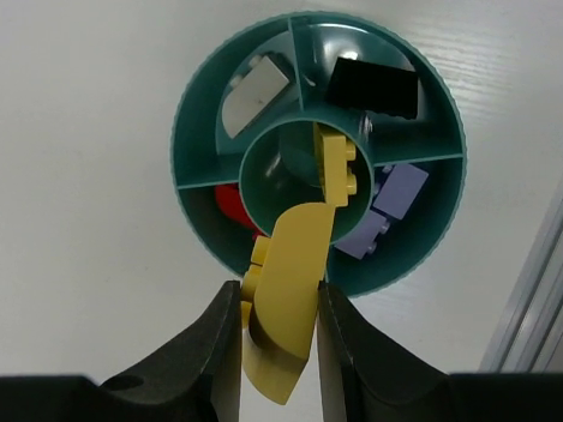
Check: pixel (x=299, y=420) nearer than 24 centimetres to camera? Format: JSON
Answer:
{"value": false}
Which is nearer to the camera, would you say: pixel (x=499, y=353) or pixel (x=472, y=80)? Format: JSON
Answer:
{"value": "pixel (x=472, y=80)"}
What is the distance between the camera and pixel (x=165, y=184) in centimetres? Format: JSON
Answer:
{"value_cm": 35.9}
Pixel (x=396, y=317) is how far from the camera in centimetres? Format: JSON
Answer:
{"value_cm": 36.3}
Give me the depth of pixel (x=94, y=332). Answer in centimetres. Format: JSON
Answer:
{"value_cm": 42.3}
What's the spatial distance between pixel (x=499, y=353) and pixel (x=165, y=184) in centimetres? Format: JSON
Answer:
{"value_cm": 29.9}
Any idea how far pixel (x=396, y=317) is from pixel (x=472, y=80) in centimetres? Format: JSON
Answer:
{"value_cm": 18.0}
